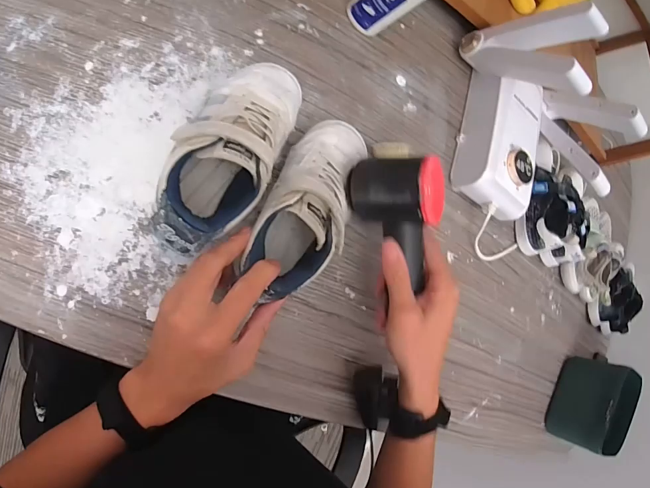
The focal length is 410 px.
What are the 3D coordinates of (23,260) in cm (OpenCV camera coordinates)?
(-24.9, 0.9, 27.1)

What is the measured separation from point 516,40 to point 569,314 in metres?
0.48

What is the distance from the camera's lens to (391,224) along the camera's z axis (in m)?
0.35

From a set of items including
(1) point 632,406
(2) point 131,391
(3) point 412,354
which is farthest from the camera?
(1) point 632,406

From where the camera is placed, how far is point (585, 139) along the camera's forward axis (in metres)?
0.61

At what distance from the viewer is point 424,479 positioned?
36.7 cm

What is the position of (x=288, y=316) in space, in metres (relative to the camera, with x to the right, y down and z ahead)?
(-0.034, 0.069, 0.383)

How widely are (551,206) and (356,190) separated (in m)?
0.33

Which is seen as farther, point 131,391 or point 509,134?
point 509,134

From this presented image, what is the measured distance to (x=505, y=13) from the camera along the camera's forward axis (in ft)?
1.67

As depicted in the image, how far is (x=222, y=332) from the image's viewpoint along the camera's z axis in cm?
26.2

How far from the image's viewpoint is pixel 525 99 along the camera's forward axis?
1.521 ft

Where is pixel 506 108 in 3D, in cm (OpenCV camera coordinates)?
(22.5, -16.7, 44.5)

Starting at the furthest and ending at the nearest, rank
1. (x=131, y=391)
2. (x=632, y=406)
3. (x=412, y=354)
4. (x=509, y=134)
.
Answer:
(x=632, y=406), (x=509, y=134), (x=412, y=354), (x=131, y=391)

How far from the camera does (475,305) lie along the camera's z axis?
0.51 m

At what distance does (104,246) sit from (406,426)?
31.9 cm

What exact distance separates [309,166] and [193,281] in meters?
0.13

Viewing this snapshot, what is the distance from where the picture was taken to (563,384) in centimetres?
61.0

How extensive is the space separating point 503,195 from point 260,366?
1.091 ft

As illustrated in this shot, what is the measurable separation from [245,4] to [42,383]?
546 millimetres

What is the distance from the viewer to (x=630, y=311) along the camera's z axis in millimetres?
682

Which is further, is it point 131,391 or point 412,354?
point 412,354

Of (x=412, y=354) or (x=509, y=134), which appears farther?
(x=509, y=134)
